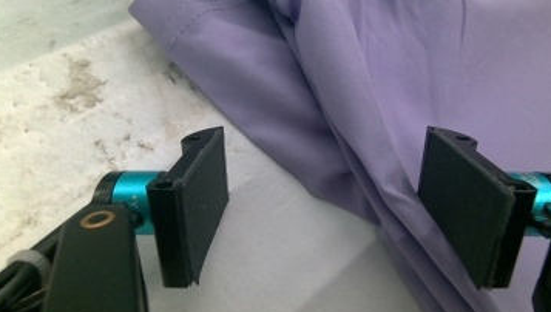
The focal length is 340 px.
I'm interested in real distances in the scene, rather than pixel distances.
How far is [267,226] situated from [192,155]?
0.037 metres

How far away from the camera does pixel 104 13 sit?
0.134 m

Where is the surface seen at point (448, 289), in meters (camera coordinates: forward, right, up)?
(0.082, 0.043, -0.034)

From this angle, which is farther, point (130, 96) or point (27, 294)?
point (130, 96)

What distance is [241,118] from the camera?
0.386 feet

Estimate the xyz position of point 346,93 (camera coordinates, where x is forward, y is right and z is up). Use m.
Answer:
(0.087, 0.019, 0.016)

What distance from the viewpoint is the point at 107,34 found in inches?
5.09

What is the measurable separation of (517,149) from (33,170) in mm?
157

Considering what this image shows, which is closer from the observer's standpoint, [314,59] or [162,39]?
[314,59]

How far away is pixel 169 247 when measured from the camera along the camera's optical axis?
0.069 meters

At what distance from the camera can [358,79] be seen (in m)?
0.087

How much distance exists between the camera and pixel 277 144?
0.113m

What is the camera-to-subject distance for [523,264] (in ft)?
0.293

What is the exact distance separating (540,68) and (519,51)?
1.1cm

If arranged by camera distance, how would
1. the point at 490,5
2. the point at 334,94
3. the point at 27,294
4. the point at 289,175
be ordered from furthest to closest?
the point at 490,5
the point at 289,175
the point at 334,94
the point at 27,294

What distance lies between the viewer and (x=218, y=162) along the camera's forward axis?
8.7 centimetres

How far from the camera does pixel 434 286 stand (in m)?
0.083

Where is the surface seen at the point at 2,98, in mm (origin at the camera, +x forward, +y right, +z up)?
(114, -89, 19)

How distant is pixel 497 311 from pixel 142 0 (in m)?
0.136

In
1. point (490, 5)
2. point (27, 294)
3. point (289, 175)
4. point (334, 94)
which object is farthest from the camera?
point (490, 5)

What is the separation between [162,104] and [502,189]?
10.3cm

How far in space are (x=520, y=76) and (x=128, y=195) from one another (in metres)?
0.149

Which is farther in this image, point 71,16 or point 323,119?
point 71,16
